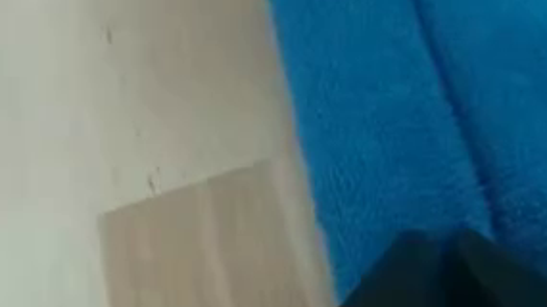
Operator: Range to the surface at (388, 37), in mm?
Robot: 129 mm
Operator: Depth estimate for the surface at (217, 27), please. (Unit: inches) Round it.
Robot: 6 in
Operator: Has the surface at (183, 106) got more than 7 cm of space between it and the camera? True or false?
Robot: true
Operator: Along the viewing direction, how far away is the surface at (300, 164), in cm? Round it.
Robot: 13 cm
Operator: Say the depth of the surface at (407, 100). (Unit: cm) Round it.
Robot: 12 cm
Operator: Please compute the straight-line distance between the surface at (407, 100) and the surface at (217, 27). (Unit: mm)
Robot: 51 mm
